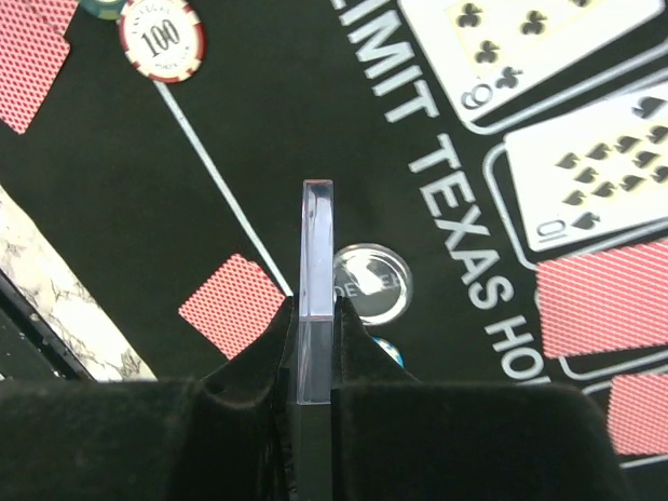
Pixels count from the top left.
depth at point (651, 71)	0.177 m
depth at point (308, 145)	0.212 m
depth at point (227, 395)	0.069 m
depth at point (372, 197)	0.218 m
depth at point (553, 39)	0.178 m
depth at point (379, 350)	0.095 m
